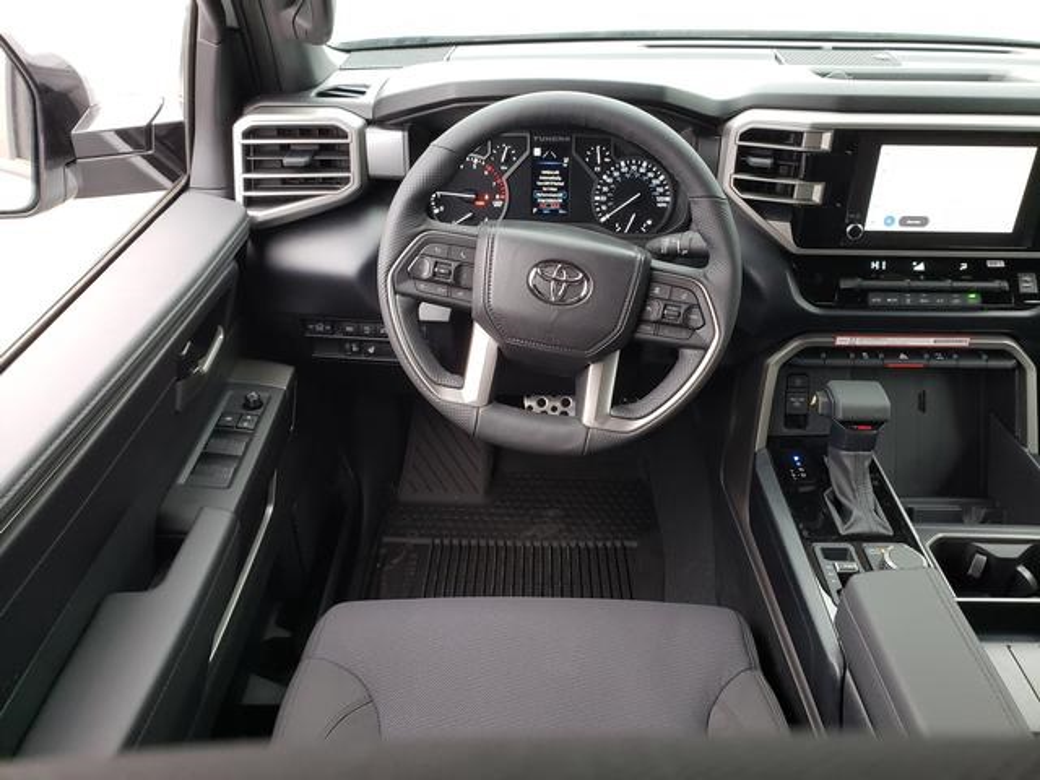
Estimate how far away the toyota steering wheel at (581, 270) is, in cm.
85.5
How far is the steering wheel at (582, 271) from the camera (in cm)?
85.5
